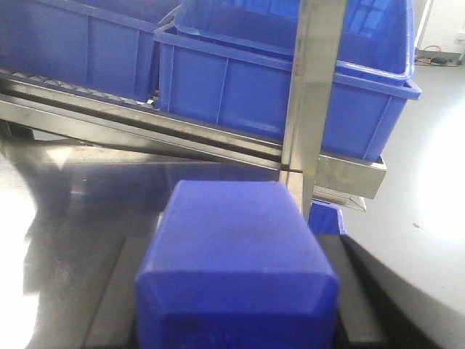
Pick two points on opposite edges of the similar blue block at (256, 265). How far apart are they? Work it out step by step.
Actual size ≈ 4.0 cm
Endpoints: (142, 265), (329, 265)
Size in the image = 329 − 142 = 187 px
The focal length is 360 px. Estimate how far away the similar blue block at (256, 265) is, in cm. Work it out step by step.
Depth = focal length × actual size / size in the image = 360 × 4.0 / 187 = 7.7 cm
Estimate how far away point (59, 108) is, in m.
0.688
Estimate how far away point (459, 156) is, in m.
2.288
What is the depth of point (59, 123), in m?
0.678
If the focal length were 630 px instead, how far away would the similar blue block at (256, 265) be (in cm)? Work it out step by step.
Depth = focal length × actual size / size in the image = 630 × 4.0 / 187 = 13.5 cm
